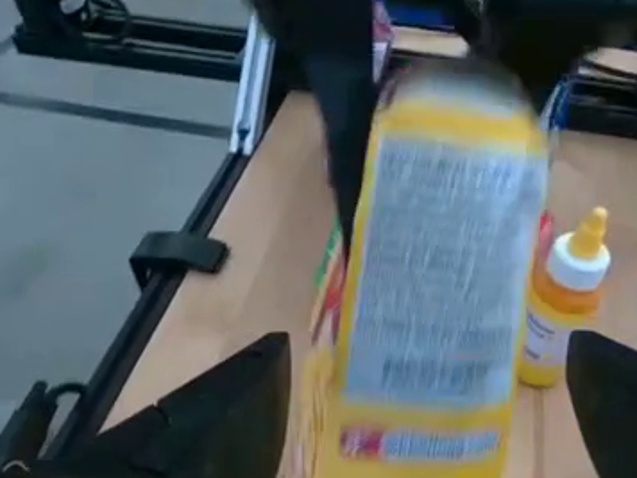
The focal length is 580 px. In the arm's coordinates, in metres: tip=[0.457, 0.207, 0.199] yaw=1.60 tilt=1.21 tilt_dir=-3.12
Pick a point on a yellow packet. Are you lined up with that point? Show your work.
Yellow packet: pixel (410, 387)
Spot straight below the gripper: (426, 366)
Offset right in the picture ≈ -0.003 m
Offset up in the picture ≈ -0.002 m
Picture right, in the arm's axes = (cos(yaw), sin(yaw)) = (cos(1.60), sin(1.60)) = (-0.029, 1.000)
Picture up, in the arm's axes = (-sin(yaw), cos(yaw)) = (-1.000, -0.029)
Move = offset right × picture right + offset up × picture up = -0.003 × (-0.029, 1.000) + (-0.002) × (-1.000, -0.029) = (0.002, -0.003) m
Target = tip + move = (0.457, 0.207) + (0.002, -0.003) = (0.459, 0.204) m
Distance to move = √(0.002² + (-0.003)²) = 0.004 m
Lined up (within 0.02 m)? 0.004 < 0.02, so yes
